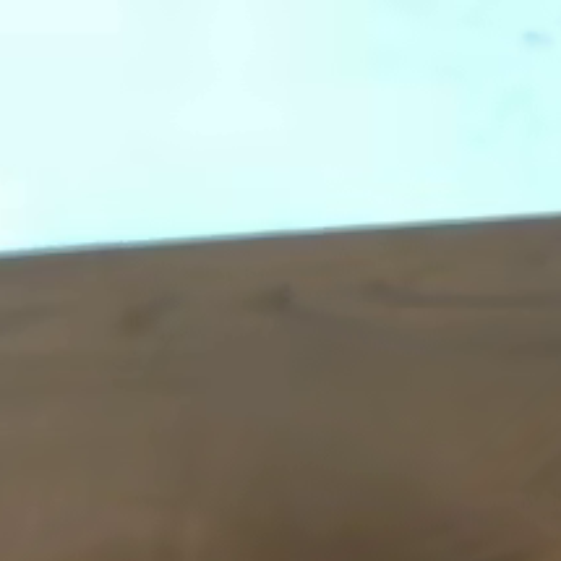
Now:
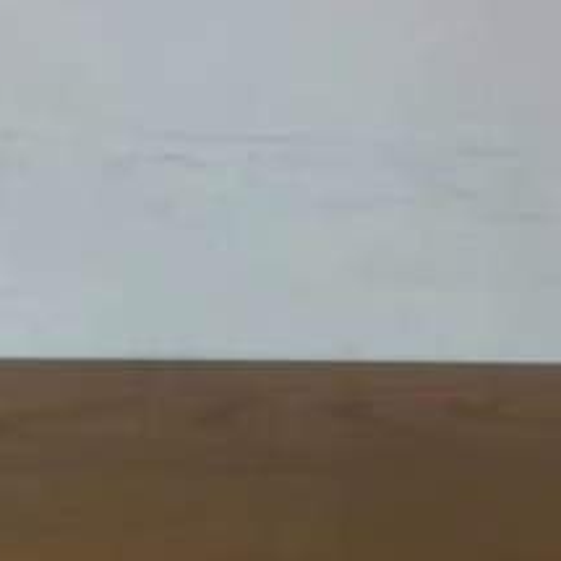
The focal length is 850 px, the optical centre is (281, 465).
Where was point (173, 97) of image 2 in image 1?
out of view
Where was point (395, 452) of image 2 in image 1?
[309, 352]
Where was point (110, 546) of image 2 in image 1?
[36, 495]
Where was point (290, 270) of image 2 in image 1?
[191, 148]
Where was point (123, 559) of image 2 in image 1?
[50, 509]
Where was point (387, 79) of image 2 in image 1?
out of view
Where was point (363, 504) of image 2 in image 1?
[279, 420]
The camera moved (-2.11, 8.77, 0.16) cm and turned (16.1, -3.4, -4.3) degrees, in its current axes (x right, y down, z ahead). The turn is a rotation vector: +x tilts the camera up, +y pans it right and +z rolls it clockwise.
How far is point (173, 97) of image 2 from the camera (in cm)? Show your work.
Same point in image 1: out of view, so can't triangulate
Estimated depth ≈ 52.3 cm
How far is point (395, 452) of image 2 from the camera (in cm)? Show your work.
Same point in image 1: (309, 352)
Lens distortion: small
Corrected for the turn = (309, 352) rotated by (-16.1, 3.4, 4.3) degrees = (359, 597)
Shift in y = 597 - 452 = 145 px
Pixels from centre = 597 - 465 = 132 px
Depth = (focal length · move down - pixels from centre · move ahead) / shift = (850 · 8.77 - 132 · 0.16) / 145 = (7454.5 - 21.12) / 145 = 7433.38 / 145 = 51.3 cm
